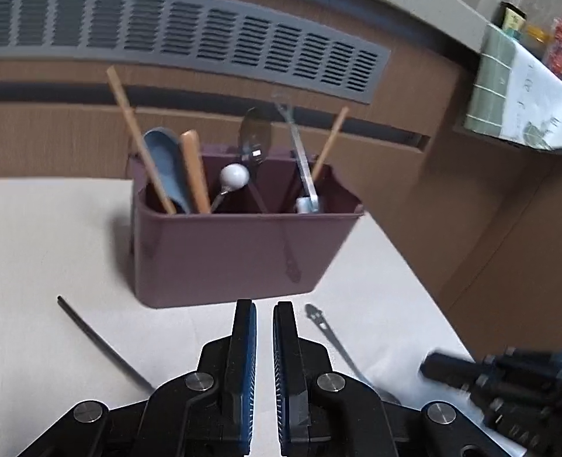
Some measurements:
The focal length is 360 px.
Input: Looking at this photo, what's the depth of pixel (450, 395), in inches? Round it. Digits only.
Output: 12
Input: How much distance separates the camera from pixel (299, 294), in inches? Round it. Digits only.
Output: 14
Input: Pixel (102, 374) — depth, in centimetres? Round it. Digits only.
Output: 22
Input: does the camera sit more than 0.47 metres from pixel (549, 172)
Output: yes
